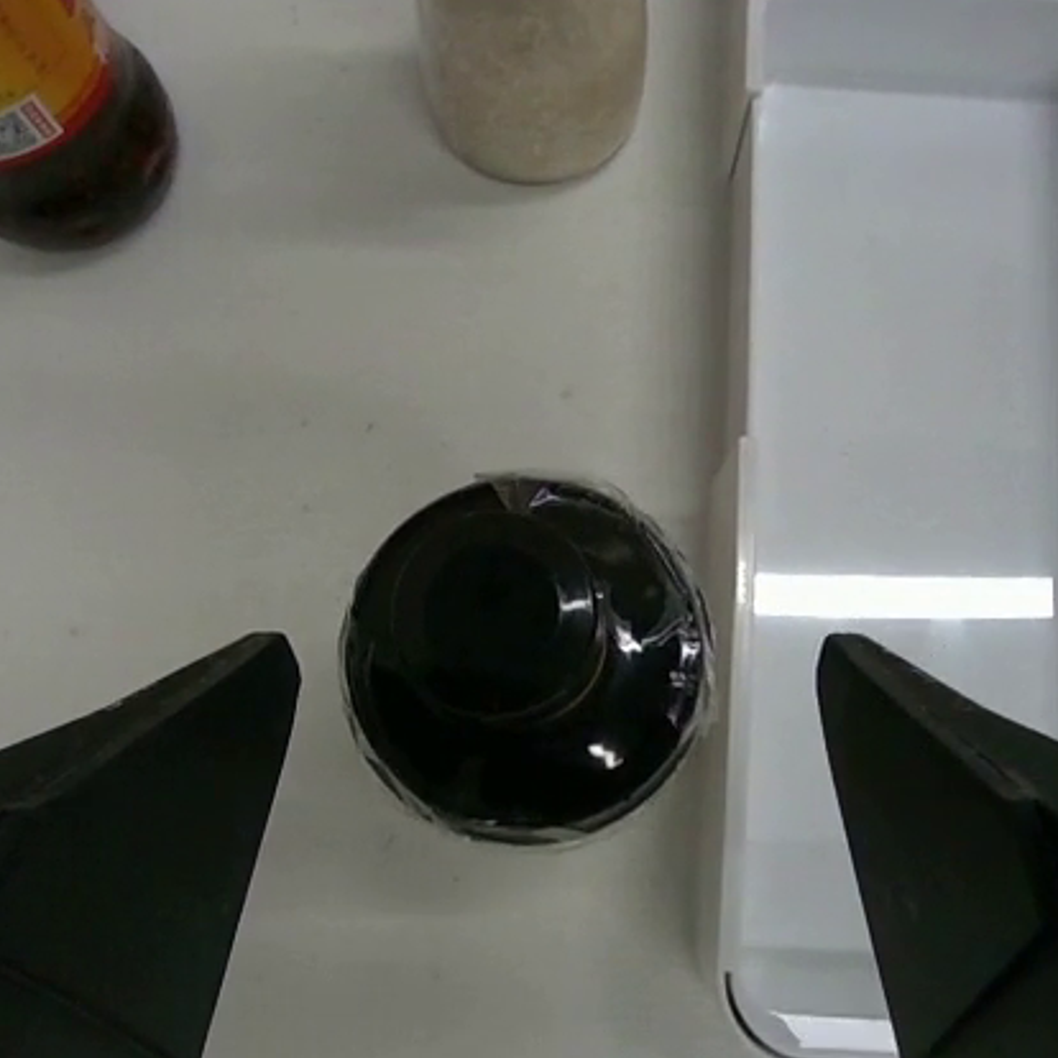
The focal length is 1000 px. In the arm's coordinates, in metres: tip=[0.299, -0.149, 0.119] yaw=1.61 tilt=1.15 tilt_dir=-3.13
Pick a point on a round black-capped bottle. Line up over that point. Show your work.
Round black-capped bottle: pixel (520, 688)
Going straight down, the gripper lands at: (552, 659)
Gap right in the image: about -0.004 m
Gap up in the image: about -0.007 m
Image right, in the arm's axes = (cos(yaw), sin(yaw)) = (cos(1.61), sin(1.61)) = (-0.039, 0.999)
Image up, in the arm's axes = (-sin(yaw), cos(yaw)) = (-0.999, -0.039)
Move = gap right * image right + gap up * image up = -0.004 * (-0.039, 0.999) + (-0.007) * (-0.999, -0.039) = (0.007, -0.004) m
New position = tip + move = (0.299, -0.149) + (0.007, -0.004) = (0.306, -0.153) m
Distance to move = sqrt(0.007^2 + (-0.004)^2) = 0.008 m
Lined up to begin with (within 0.02 m)? 0.008 < 0.02, so yes
